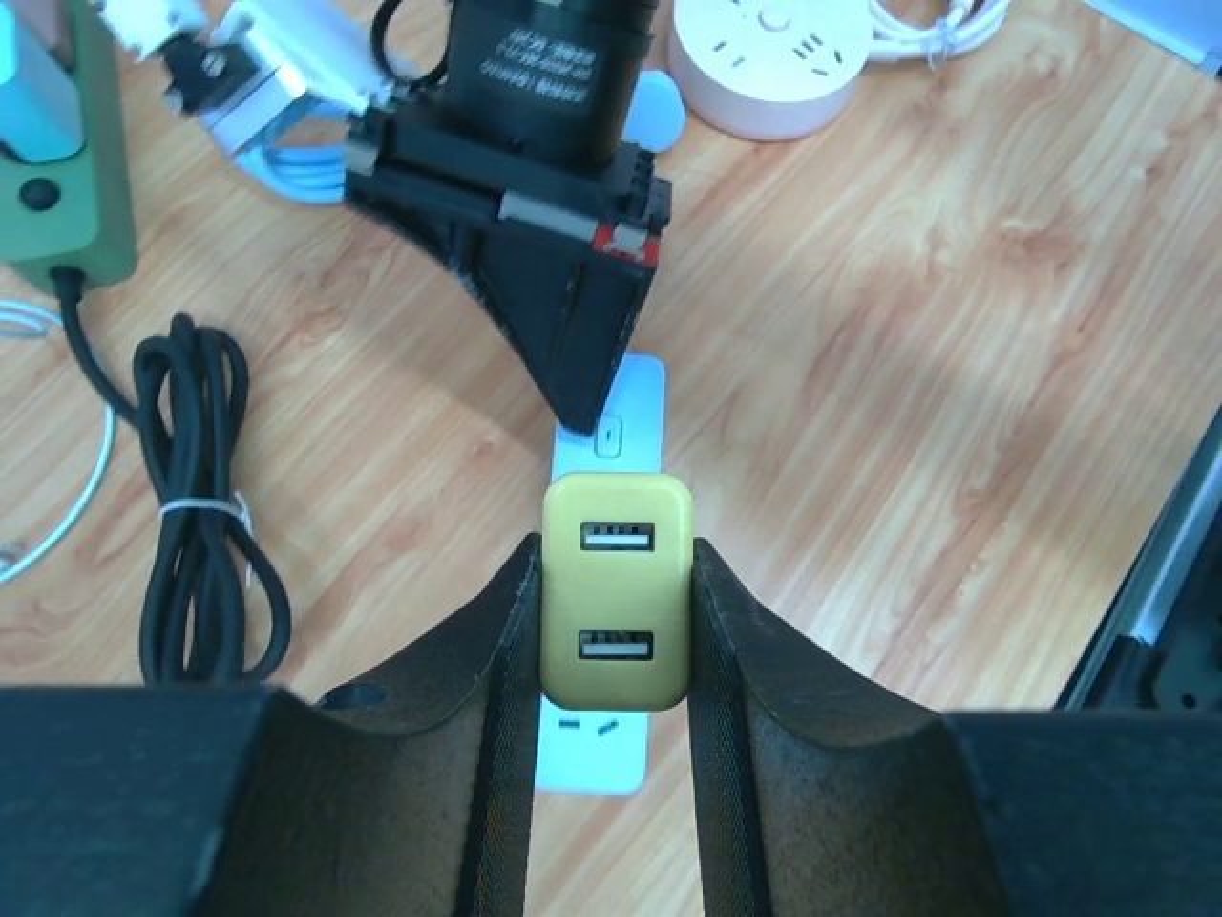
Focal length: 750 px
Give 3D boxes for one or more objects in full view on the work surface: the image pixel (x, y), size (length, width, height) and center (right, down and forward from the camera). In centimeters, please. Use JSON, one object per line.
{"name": "black coiled cable", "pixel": [188, 413], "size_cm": [20.3, 6.7, 4.5], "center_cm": [-17.5, -0.3, 30.4]}

